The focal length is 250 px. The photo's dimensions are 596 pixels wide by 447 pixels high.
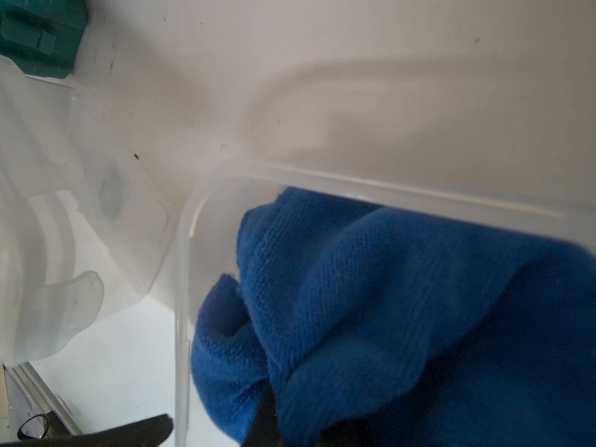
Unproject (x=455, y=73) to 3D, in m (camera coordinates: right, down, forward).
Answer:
(0.057, -0.051, 0.092)

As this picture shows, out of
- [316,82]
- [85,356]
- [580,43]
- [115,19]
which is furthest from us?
[85,356]

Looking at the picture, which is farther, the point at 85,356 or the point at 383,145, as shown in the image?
the point at 85,356

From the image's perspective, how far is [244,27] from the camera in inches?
4.90

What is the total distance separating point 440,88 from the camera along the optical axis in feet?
0.309

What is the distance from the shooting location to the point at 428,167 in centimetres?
10.0

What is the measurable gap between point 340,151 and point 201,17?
0.352 feet

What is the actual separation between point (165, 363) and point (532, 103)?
0.864 feet

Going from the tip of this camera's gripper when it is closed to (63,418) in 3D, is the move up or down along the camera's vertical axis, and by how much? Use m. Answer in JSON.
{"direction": "down", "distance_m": 0.205}

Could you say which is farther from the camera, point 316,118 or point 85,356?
point 85,356

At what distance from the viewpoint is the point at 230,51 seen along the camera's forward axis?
5.12 inches

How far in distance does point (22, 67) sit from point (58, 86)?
0.032m

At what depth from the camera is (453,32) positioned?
9.0 centimetres

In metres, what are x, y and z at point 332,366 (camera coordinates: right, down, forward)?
(0.009, 0.034, 0.064)

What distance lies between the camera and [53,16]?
6.77 inches

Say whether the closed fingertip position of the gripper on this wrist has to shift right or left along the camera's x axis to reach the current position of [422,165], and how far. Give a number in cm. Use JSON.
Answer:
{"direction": "right", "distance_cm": 5.1}

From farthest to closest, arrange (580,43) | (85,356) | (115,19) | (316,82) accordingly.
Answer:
(85,356) → (115,19) → (316,82) → (580,43)

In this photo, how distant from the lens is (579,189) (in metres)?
0.083

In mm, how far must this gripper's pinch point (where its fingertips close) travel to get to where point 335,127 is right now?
93

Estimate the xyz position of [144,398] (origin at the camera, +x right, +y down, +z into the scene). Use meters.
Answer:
(-0.140, 0.148, 0.228)

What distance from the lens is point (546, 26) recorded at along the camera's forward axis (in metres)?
0.080

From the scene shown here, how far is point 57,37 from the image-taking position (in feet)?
0.605

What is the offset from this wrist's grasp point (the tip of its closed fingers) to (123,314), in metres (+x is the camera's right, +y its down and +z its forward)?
(-0.155, 0.026, 0.126)

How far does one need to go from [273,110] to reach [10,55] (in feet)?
0.705

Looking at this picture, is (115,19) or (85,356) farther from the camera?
(85,356)

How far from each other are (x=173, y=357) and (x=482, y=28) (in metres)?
0.254

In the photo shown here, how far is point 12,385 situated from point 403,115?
73.2 centimetres
